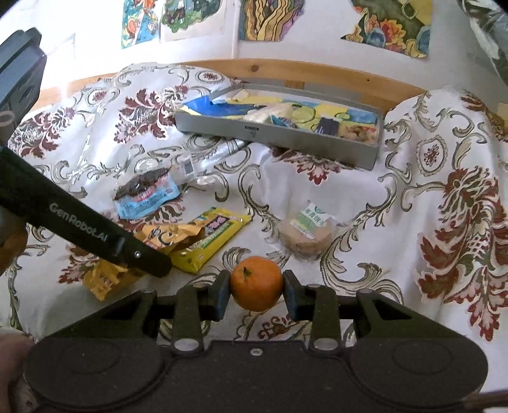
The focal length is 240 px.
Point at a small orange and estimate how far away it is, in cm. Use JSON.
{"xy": [256, 281], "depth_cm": 12.2}
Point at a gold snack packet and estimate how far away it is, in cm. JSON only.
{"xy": [221, 222], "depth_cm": 26.0}
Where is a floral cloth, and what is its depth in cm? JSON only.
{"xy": [422, 235], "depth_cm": 18.6}
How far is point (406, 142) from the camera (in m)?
0.29
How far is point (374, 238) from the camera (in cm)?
22.8
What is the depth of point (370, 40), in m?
0.42
